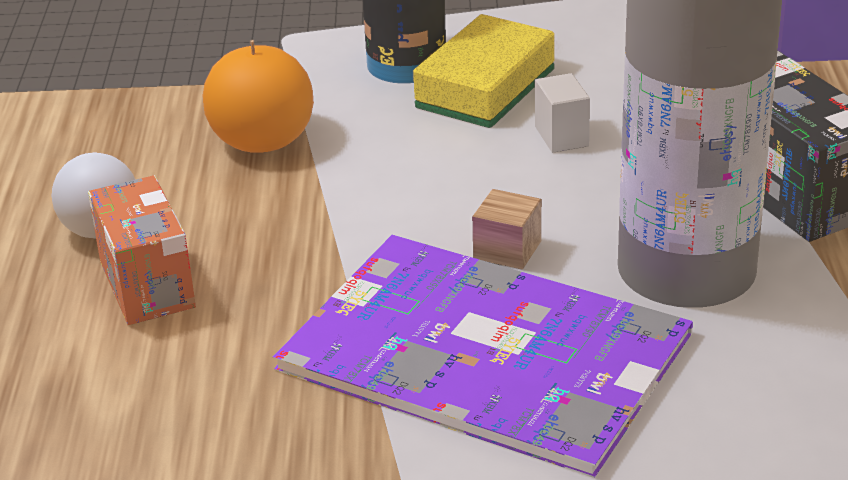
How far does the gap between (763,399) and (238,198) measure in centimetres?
39.5

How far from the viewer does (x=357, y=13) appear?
330.7cm

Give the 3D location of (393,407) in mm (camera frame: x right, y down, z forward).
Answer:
(-18, 97, 977)

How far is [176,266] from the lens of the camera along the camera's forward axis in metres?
1.043

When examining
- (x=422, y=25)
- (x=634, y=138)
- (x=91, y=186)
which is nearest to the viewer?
(x=634, y=138)

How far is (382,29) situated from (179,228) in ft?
0.981

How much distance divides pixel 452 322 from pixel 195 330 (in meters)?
0.160

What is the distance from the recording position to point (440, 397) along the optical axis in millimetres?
969

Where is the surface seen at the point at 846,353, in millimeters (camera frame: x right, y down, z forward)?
(250, 67, 1004)

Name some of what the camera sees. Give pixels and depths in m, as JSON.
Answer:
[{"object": "book", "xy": [488, 352], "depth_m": 1.001}, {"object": "box", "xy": [142, 249], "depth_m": 1.027}]

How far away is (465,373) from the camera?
98.6 centimetres

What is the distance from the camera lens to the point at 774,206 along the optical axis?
1120 mm

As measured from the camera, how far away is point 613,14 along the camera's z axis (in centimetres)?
136.9

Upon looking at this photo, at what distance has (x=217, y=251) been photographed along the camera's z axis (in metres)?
1.116

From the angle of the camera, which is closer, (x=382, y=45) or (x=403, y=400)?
(x=403, y=400)

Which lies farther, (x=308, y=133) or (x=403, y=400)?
(x=308, y=133)

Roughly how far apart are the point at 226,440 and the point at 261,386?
0.163 feet

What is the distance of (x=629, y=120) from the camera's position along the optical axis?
100.4 cm
